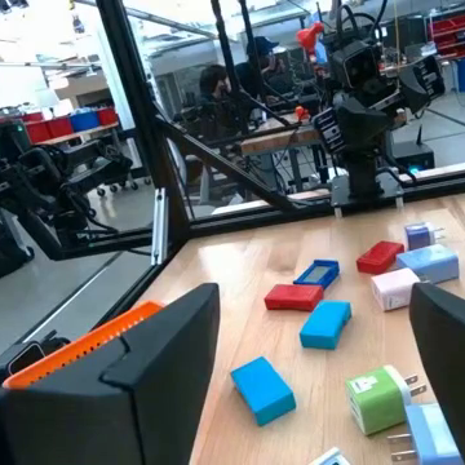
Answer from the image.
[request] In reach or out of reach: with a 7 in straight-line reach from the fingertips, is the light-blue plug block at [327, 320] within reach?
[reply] No.
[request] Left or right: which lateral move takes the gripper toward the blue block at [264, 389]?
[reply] left
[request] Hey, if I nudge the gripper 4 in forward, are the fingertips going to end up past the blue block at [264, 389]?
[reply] No.
